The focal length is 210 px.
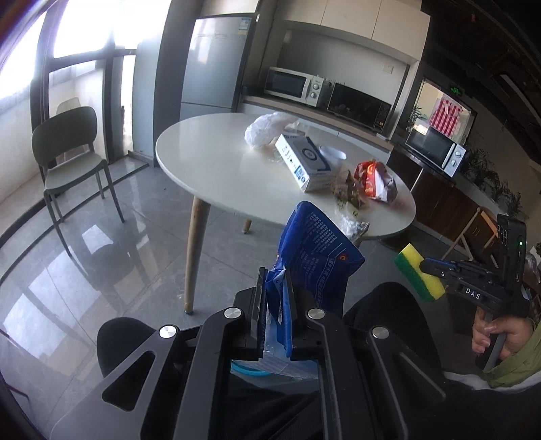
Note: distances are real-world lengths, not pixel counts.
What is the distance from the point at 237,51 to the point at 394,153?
4.306 ft

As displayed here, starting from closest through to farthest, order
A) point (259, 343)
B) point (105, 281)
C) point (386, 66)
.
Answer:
point (259, 343)
point (105, 281)
point (386, 66)

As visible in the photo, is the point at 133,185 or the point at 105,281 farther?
the point at 133,185

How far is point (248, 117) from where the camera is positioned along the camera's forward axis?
29.92 inches

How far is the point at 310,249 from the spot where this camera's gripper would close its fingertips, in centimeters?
5.3

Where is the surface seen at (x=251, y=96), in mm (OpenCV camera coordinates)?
(-167, -940, 1331)

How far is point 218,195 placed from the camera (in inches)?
11.56

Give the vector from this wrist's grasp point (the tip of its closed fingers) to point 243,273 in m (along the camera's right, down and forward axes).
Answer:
(-0.156, 0.227, 0.927)

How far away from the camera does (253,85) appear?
1.398 m

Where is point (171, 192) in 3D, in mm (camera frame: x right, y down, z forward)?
(-781, -243, 1446)

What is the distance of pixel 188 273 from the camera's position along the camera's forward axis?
0.631 m

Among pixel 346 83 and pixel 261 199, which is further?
pixel 346 83

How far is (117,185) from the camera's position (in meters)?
1.358

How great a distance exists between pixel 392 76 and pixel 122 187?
247.1 centimetres

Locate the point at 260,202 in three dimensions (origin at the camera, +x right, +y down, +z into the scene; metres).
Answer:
(-0.019, -0.032, 0.304)

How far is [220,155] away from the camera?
1.339 feet

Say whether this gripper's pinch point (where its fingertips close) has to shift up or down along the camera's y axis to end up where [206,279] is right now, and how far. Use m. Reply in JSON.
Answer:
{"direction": "down", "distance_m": 0.244}

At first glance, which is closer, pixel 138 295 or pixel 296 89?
pixel 138 295

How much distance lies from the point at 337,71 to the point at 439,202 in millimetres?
1613

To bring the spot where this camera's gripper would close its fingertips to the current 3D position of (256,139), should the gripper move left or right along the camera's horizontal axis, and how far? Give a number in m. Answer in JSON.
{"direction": "left", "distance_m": 0.035}

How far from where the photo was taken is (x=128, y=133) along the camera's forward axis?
1.565 meters

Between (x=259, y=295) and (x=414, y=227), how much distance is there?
237.1 cm

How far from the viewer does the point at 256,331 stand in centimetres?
7.4

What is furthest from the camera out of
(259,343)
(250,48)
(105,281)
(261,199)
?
(250,48)

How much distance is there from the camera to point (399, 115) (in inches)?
46.33

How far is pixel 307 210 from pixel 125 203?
1.523m

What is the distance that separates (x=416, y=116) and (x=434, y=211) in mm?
988
